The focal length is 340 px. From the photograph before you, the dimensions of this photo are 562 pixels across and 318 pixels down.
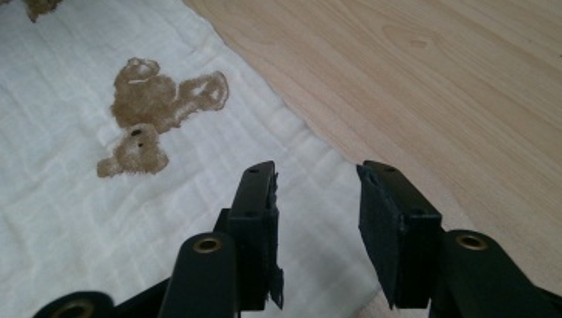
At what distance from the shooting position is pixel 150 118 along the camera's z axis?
177mm

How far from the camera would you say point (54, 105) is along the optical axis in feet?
0.607

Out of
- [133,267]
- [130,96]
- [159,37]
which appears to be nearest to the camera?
[133,267]

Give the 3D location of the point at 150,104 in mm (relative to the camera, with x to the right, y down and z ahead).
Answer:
(-70, -29, 181)

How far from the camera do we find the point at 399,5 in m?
0.212

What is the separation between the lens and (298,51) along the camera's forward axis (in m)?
0.196

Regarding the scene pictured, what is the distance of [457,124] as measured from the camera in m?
0.164

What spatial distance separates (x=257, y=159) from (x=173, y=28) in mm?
111

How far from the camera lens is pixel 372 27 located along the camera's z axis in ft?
0.665

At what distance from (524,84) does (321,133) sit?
11.3cm

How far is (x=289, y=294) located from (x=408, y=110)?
0.352 ft

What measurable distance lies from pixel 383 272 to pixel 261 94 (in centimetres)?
12.4

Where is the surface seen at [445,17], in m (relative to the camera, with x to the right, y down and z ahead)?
(0.101, -0.087, 0.204)

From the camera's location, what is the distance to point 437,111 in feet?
0.554

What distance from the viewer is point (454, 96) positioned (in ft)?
0.568

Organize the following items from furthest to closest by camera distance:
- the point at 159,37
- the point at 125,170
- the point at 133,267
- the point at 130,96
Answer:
the point at 159,37, the point at 130,96, the point at 125,170, the point at 133,267

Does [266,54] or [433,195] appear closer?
[433,195]

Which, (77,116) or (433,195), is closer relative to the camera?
(433,195)

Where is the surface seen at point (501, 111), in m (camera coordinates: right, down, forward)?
(0.112, -0.024, 0.167)

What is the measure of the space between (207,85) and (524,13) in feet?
0.645

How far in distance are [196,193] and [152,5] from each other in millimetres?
145

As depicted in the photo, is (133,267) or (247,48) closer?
(133,267)

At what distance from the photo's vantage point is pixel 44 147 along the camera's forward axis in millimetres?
171
